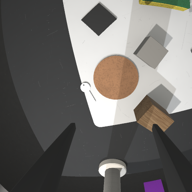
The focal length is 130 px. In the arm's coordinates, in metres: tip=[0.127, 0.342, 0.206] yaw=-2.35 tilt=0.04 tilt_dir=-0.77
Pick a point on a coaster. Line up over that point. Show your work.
Coaster: at (115, 77)
Where the gripper would land: (114, 75)
Error right in the picture ≈ 0.003 m
Error up in the picture ≈ -0.004 m
Picture right, in the arm's axes = (cos(yaw), sin(yaw)) = (cos(-2.35), sin(-2.35)) = (-0.703, -0.711)
Picture up, in the arm's axes = (-sin(yaw), cos(yaw)) = (0.711, -0.703)
Move = error right × picture right + error up × picture up = 0.003 × (-0.703, -0.711) + (-0.004) × (0.711, -0.703) = (-0.005, 0.001) m
New position = tip + move = (0.127, 0.342) + (-0.005, 0.001) = (0.122, 0.343) m
Distance to move = √((-0.005)² + 0.001²) = 0.005 m
Lined up to begin with (within 0.02 m)? 0.005 < 0.02, so yes
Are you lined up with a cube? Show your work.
Cube: at (150, 52)
Where the gripper would land: (114, 75)
Error right in the picture ≈ 0.065 m
Error up in the picture ≈ 0.054 m
Picture right, in the arm's axes = (cos(yaw), sin(yaw)) = (cos(-2.35), sin(-2.35)) = (-0.703, -0.711)
Picture up, in the arm's axes = (-sin(yaw), cos(yaw)) = (0.711, -0.703)
Move = error right × picture right + error up × picture up = 0.065 × (-0.703, -0.711) + 0.054 × (0.711, -0.703) = (-0.007, -0.084) m
New position = tip + move = (0.127, 0.342) + (-0.007, -0.084) = (0.120, 0.258) m
Distance to move = √((-0.007)² + (-0.084)²) = 0.084 m
Lined up (within 0.02 m)? 0.084 ≥ 0.02, so no
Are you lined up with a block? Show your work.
Block: at (152, 114)
Where the gripper would land: (114, 75)
Error right in the picture ≈ 0.076 m
Error up in the picture ≈ -0.066 m
Picture right, in the arm's axes = (cos(yaw), sin(yaw)) = (cos(-2.35), sin(-2.35)) = (-0.703, -0.711)
Picture up, in the arm's axes = (-sin(yaw), cos(yaw)) = (0.711, -0.703)
Move = error right × picture right + error up × picture up = 0.076 × (-0.703, -0.711) + (-0.066) × (0.711, -0.703) = (-0.100, -0.008) m
New position = tip + move = (0.127, 0.342) + (-0.100, -0.008) = (0.027, 0.334) m
Distance to move = √((-0.100)² + (-0.008)²) = 0.100 m
Lined up (within 0.02 m)? 0.100 ≥ 0.02, so no
